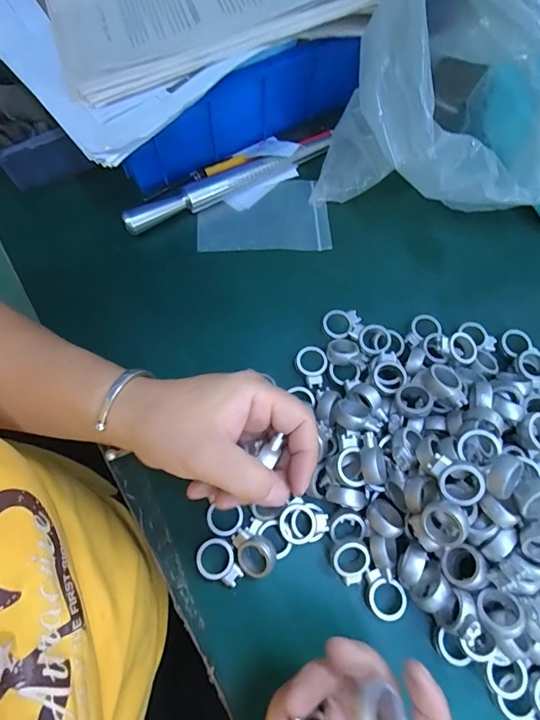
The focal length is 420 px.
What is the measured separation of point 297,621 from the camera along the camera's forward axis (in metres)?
0.290

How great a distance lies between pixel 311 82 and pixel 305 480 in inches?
14.16

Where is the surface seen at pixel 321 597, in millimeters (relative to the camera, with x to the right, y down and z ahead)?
(36, 168, 294)

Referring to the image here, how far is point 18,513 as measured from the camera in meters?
0.204

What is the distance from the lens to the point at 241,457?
212mm

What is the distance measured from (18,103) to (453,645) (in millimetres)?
549

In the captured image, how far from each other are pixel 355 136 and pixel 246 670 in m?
0.427

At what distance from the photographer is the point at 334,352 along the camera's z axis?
13.25 inches

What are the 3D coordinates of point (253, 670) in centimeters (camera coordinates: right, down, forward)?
(-1.1, 20.7, 27.8)

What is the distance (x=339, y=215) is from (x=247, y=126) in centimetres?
12.3

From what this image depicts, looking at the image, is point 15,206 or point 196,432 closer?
point 196,432

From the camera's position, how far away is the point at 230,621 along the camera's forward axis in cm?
28.7

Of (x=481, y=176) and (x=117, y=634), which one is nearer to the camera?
(x=117, y=634)

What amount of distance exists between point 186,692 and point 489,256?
486 mm

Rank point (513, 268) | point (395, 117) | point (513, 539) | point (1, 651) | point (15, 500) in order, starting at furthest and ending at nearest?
point (513, 268)
point (395, 117)
point (513, 539)
point (15, 500)
point (1, 651)

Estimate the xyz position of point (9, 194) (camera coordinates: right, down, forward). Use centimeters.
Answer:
(-24.6, -15.6, 39.3)

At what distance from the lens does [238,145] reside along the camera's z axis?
0.414 meters

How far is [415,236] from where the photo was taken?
1.257 ft

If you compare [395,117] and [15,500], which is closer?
[15,500]

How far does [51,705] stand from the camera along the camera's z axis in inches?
7.36

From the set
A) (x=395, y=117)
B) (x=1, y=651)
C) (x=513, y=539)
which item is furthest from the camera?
(x=395, y=117)

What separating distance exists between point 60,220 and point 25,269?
0.057m

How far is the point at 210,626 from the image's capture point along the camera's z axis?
28.3 centimetres
